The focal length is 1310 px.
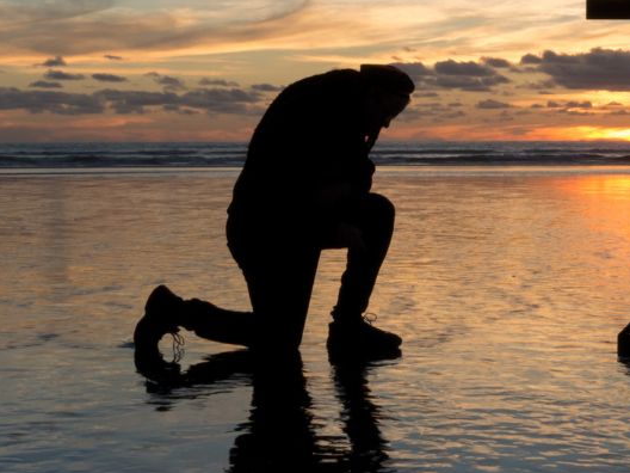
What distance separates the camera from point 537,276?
11911 mm

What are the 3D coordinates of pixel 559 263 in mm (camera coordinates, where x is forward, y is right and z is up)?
(13043, 2453, -270)

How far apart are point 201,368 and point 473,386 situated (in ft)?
6.10

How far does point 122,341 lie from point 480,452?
3.78 meters

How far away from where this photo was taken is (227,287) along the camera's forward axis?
37.2 ft

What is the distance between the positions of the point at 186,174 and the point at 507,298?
103ft

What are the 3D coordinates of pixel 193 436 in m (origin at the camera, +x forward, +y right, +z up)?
(6.04, -0.55, -0.92)

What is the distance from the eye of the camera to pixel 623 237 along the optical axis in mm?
16289

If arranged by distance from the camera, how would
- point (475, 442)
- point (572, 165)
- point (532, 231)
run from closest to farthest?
point (475, 442) < point (532, 231) < point (572, 165)

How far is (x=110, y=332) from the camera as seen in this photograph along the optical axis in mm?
9119

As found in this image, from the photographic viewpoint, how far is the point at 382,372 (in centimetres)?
760

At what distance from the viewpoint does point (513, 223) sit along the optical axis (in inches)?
733

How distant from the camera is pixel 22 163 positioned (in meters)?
53.1

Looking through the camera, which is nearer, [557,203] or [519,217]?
[519,217]

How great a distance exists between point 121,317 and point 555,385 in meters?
3.94

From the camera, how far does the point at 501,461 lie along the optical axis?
17.7 feet

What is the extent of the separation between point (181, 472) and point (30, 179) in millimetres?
32155

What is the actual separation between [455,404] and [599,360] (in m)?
1.61

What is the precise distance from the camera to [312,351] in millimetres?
8552

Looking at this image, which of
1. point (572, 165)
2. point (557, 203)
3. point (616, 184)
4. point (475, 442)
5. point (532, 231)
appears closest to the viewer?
point (475, 442)

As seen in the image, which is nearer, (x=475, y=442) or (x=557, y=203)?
(x=475, y=442)

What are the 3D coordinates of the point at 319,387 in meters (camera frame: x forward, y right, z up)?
(7.24, 0.02, -0.84)

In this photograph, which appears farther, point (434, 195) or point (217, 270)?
point (434, 195)
